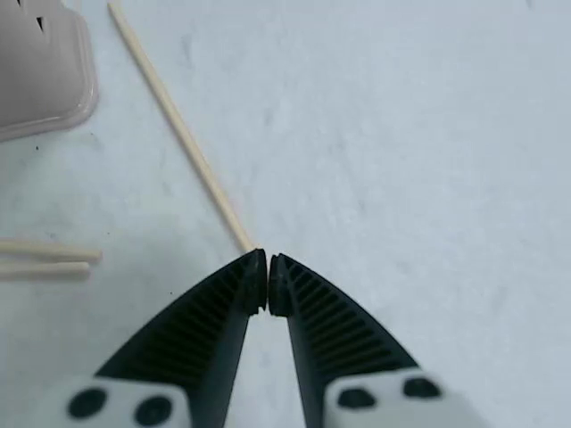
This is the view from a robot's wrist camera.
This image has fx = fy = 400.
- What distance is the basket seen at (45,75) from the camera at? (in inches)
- ~7.0 in
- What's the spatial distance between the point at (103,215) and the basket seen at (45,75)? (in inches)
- ~2.7 in
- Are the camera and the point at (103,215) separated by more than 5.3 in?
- yes
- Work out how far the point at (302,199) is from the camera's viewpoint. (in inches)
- ~8.1 in
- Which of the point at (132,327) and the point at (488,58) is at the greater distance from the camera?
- the point at (488,58)
